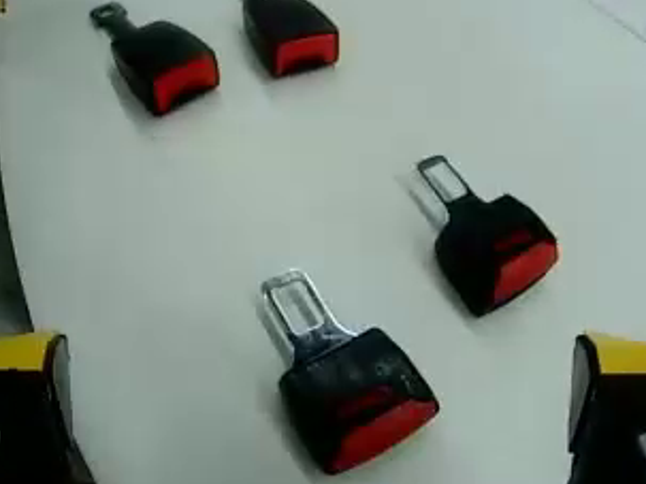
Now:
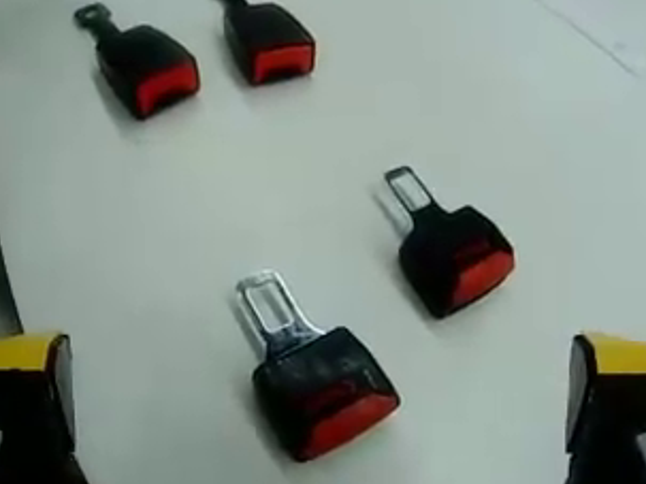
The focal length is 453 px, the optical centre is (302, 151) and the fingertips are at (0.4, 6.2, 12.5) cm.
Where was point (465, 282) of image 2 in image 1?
[507, 276]
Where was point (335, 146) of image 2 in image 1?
[363, 137]
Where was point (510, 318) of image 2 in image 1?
[555, 314]
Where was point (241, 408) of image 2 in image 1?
[268, 417]
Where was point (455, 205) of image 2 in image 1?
[492, 195]
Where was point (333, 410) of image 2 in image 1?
[367, 418]
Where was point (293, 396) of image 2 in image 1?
[324, 403]
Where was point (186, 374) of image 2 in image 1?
[209, 381]
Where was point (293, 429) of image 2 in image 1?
[323, 440]
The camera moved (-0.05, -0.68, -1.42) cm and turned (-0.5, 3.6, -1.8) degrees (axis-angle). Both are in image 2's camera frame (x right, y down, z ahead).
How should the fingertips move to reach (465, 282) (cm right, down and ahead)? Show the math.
Same point in image 1: (507, 276)
Lens distortion: too large to triangulate
Estimated depth: about 21.4 cm
Right of the camera: about 8.4 cm
Down from the camera: about 6.7 cm
From the fingertips = (right, down, depth) - fingertips = (8.4, 6.7, 21.4) - (0.4, 6.2, 12.5) = (8.0, 0.5, 8.9) cm
Is that point where the fingertips would close? no
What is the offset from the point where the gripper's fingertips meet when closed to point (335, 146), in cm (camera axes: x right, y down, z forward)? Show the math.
Same point in image 1: (363, 137)
Lens distortion: small
Corrected for the turn = (363, 137) rotated by (0.5, -3.6, 1.8) degrees = (335, 135)
Disparity in y = 135 - 146 = -11 px
Pixels from centre = 135 - 151 = -16 px
Depth = (focal length * move down - pixels from centre * move ahead) / disparity = (453 * (-0.68) - (-16) * (-1.42)) / (-11) = (-308.04 - 22.72) / (-11) = -330.76 / (-11) = 30.1 cm
Right of the camera = (x - centre x) * depth / focal length = (335 - 302) * 30.1 / 453 = 2.2 cm
Down from the camera = (y - centre y) * depth / focal length = (146 - 151) * 30.1 / 453 = -0.3 cm
From the fingertips = (right, down, depth) - fingertips = (2.2, -0.3, 30.1) - (0.4, 6.2, 12.5) = (1.8, -6.5, 17.6) cm
Is that point where the fingertips would close? no
